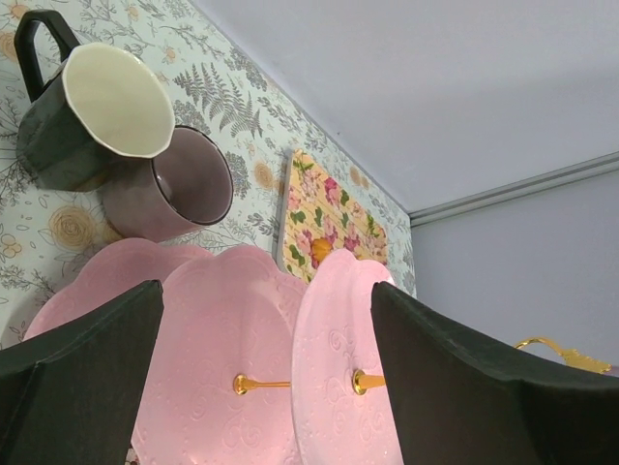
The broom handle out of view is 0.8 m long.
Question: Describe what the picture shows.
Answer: Two dark gripper fingers reach toward a pink scalloped tiered stand with gold rods, beside two mugs and a flat floral-patterned item on a flowery tablecloth.

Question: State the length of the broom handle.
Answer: 0.8 m

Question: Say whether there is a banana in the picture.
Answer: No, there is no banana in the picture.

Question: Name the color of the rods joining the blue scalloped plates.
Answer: The scalloped plates are pink rather than blue, and the rods joining them are gold.

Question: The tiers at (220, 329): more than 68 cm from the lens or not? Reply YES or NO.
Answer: NO

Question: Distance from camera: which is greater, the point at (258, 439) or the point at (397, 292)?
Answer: point at (258, 439)

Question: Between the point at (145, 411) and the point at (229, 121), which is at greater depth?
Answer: point at (229, 121)

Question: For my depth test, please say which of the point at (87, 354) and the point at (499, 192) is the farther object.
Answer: point at (499, 192)

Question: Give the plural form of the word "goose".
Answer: The plural of "goose" is "geese".

